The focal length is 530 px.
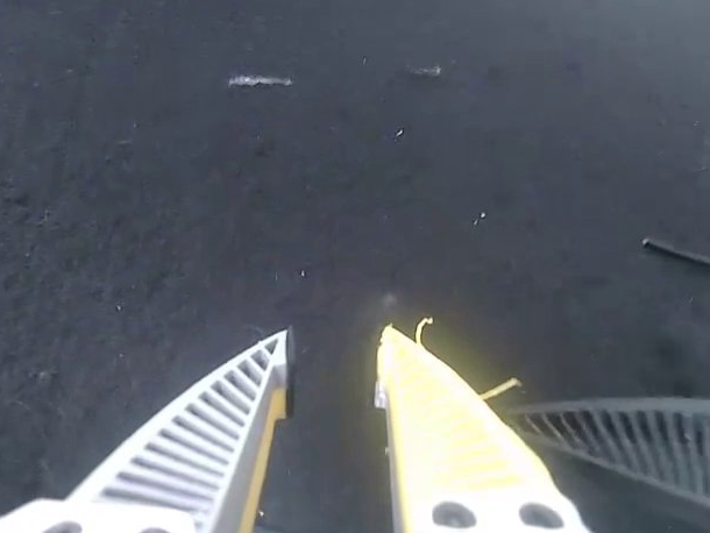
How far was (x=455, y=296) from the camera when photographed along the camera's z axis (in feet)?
0.741

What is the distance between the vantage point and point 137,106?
25.5cm

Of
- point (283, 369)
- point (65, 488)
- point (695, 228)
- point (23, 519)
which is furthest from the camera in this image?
point (695, 228)

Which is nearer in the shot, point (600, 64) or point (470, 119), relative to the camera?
point (470, 119)

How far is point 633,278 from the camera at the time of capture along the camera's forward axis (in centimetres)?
24.3

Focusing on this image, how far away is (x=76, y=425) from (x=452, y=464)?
145 mm

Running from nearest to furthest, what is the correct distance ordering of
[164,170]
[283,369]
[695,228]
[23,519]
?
[23,519] < [283,369] < [164,170] < [695,228]

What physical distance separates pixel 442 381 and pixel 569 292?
0.158 metres

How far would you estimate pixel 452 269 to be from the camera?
233 millimetres

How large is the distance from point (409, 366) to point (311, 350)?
106 mm

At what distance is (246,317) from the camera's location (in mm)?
207

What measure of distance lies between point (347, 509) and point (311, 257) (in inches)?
3.87

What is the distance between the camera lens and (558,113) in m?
0.296

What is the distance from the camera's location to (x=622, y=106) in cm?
30.5

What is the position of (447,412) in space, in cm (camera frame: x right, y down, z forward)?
(1.6, 2.6, 9.4)

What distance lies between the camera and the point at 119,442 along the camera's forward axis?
177mm

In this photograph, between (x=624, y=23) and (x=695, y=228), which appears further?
(x=624, y=23)

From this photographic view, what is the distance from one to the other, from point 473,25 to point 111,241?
248 millimetres

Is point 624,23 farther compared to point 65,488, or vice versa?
point 624,23

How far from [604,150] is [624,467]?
21.6 centimetres

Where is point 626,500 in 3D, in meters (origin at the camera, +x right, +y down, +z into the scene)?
(0.056, 0.049, 0.112)

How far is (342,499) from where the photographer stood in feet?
0.588

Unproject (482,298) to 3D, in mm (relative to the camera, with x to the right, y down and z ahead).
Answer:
(54, 14, 227)
